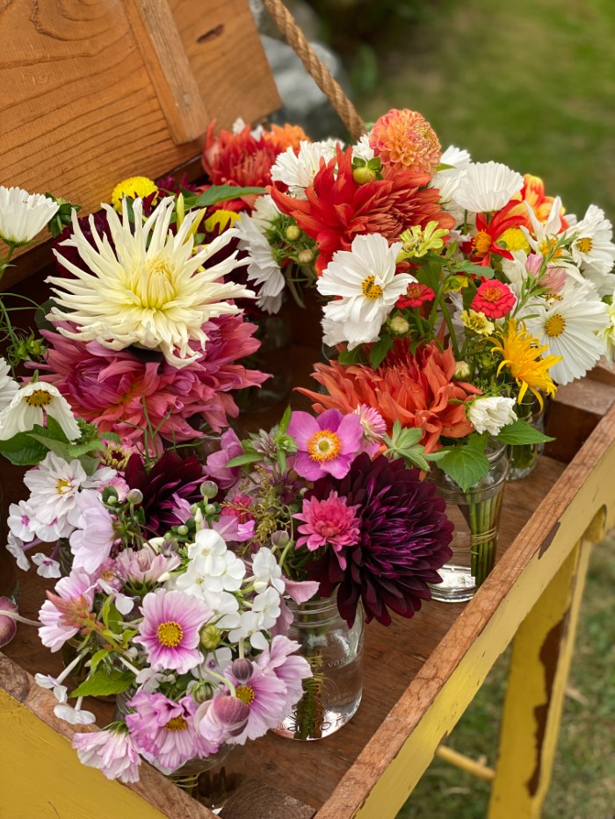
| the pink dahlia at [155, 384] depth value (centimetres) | 116 |
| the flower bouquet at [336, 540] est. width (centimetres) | 15 |
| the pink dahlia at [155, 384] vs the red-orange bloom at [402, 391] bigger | pink dahlia |
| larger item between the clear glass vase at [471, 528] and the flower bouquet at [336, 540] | flower bouquet |
